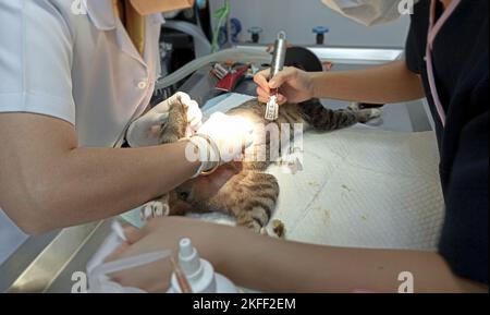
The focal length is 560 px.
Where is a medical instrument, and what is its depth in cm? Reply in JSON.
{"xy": [273, 72], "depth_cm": 87.6}
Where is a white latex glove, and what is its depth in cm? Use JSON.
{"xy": [160, 117], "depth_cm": 93.4}
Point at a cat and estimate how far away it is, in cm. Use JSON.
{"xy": [248, 176], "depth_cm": 88.9}
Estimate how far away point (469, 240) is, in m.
0.504
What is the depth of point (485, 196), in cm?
49.5
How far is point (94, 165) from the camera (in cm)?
67.1
